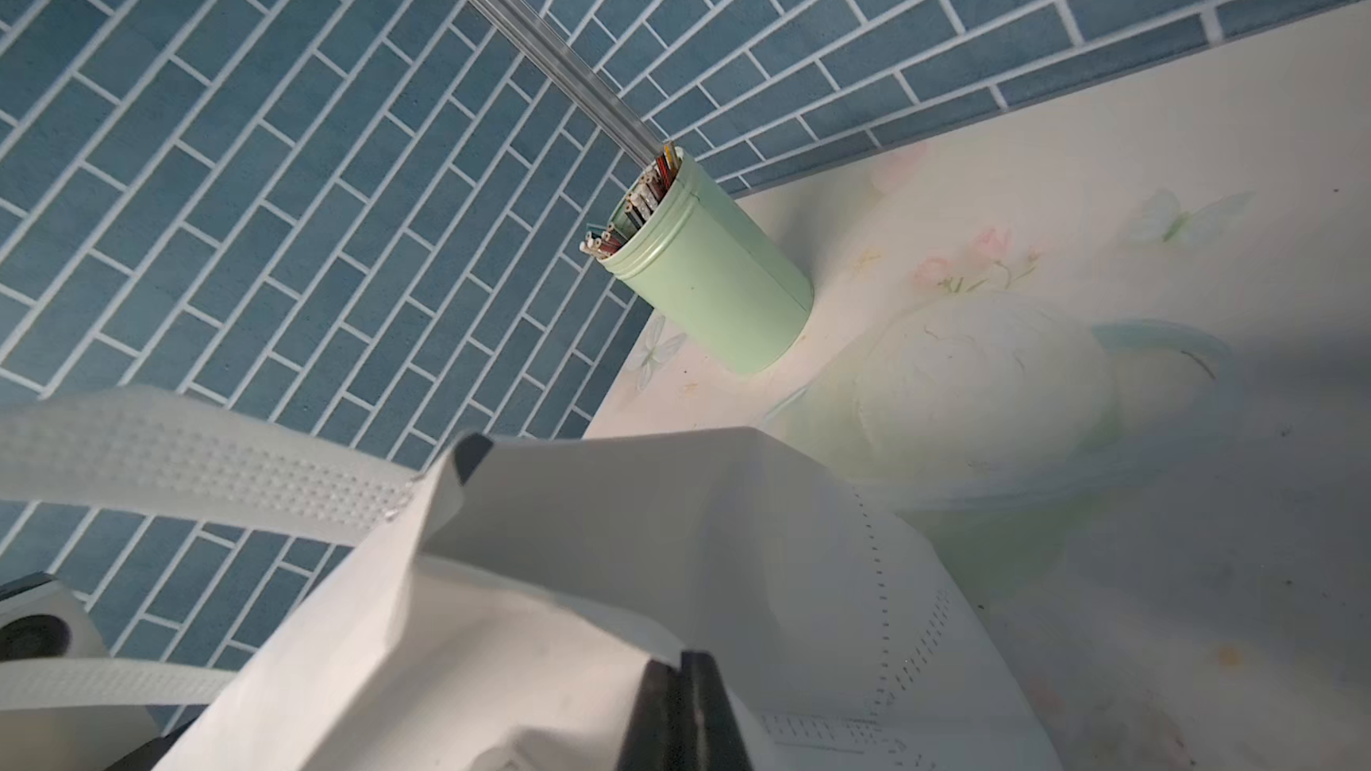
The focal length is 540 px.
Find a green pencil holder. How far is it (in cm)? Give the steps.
Location: (698, 262)
Edge pixels: (652, 215), (798, 334)
Size in the image = √((798 - 652)² + (334 - 215)²) = 188 px
True size ≈ 15.7 cm
Depth = focal length · true size / size in the image = 540 · 15.7 / 188 = 45.1 cm
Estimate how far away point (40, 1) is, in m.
0.491
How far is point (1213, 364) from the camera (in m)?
0.229
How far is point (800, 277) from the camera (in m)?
0.463
